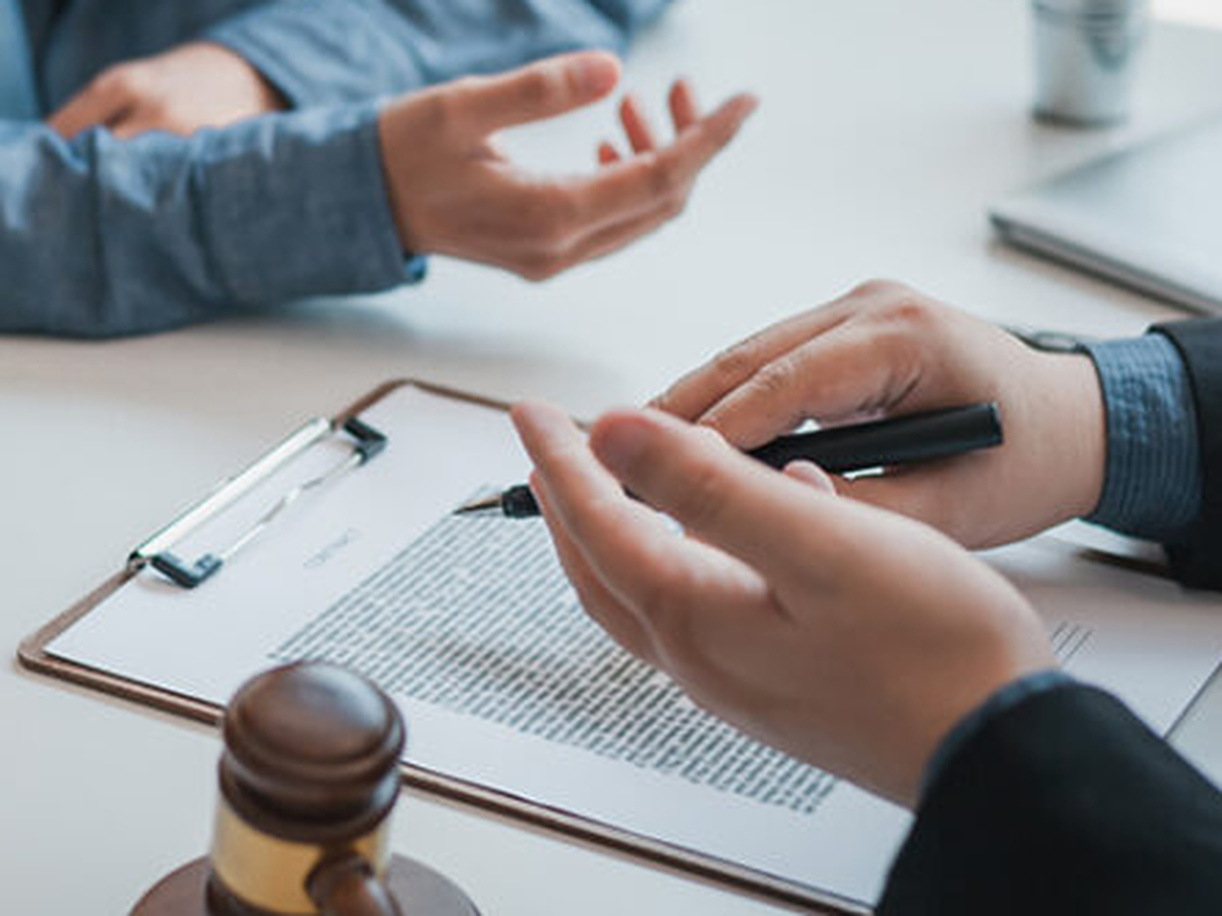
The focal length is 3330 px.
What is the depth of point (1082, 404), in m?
0.871
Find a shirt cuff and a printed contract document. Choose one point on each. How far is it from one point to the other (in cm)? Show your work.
Shirt cuff: pixel (304, 208), depth ≈ 101.7 cm
Printed contract document: pixel (555, 669), depth ≈ 82.1 cm
Gap in the image plane ≈ 13.5 cm
Depth gap = 101.7 - 82.1 = 19.6 cm
Distance = sqrt(gap in the image plane^2 + depth gap^2) = sqrt(13.5^2 + 19.6^2) = 23.8 cm
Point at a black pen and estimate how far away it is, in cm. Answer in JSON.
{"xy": [831, 448], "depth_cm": 84.5}
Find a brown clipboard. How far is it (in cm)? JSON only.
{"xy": [415, 776], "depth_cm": 78.0}
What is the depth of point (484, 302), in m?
1.039
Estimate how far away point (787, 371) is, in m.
0.851
